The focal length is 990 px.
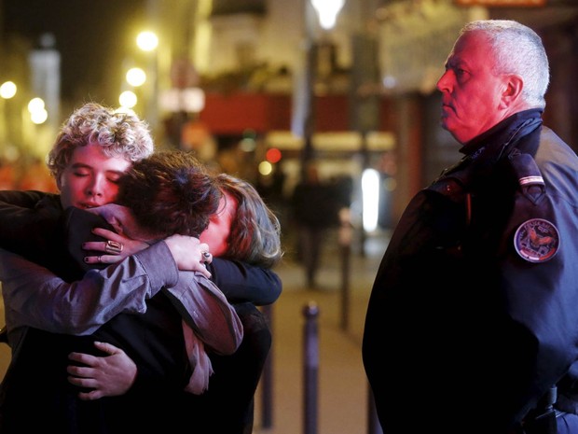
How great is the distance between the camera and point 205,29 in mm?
45062

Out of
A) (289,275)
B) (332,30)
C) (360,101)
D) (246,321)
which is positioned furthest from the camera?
(332,30)

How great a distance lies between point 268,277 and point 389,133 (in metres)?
25.5

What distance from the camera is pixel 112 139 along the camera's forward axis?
2.81 metres

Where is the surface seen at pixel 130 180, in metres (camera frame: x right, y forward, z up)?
(-0.44, 2.75, 0.10)

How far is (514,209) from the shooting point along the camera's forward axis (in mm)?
2482

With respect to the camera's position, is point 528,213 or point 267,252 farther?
point 267,252

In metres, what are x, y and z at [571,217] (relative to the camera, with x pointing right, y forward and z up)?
(0.71, 2.50, 0.00)

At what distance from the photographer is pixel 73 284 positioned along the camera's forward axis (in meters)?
2.54

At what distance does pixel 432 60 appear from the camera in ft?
55.8

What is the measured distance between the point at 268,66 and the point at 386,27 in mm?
15721

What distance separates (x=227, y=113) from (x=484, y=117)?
29.4 metres

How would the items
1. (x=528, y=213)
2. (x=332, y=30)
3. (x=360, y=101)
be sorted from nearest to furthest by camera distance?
1. (x=528, y=213)
2. (x=360, y=101)
3. (x=332, y=30)

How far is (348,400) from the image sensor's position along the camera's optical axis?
316 inches

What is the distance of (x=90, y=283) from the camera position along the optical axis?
99.3 inches

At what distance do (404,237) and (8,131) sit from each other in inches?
3115

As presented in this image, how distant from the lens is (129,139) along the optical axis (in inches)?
111

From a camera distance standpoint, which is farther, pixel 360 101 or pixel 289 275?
pixel 360 101

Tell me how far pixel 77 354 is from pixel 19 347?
0.56 feet

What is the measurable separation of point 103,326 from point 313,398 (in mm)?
3925

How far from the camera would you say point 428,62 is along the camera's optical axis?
1731 centimetres

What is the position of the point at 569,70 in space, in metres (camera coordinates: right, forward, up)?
(4.04, 14.30, 2.11)

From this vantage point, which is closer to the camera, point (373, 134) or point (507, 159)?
point (507, 159)
